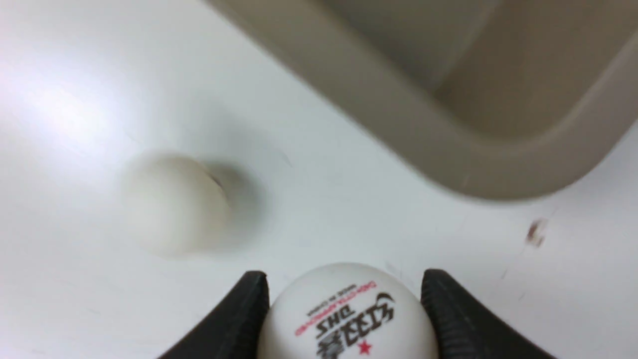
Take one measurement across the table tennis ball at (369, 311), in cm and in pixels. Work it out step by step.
Actual span ~ 3.4 cm
Edges: (269, 311), (424, 311)
Span in the image = 424 - 269 = 155 px
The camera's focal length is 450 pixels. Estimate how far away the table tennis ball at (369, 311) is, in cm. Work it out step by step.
Distance from the camera = focal length * actual span / span in the image = 450 * 3.4 / 155 = 9.9 cm
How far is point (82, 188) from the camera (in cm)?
18.5
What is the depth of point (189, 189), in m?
0.16
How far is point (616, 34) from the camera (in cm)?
10.0
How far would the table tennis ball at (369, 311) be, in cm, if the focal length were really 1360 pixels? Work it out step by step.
Distance from the camera = focal length * actual span / span in the image = 1360 * 3.4 / 155 = 29.8 cm
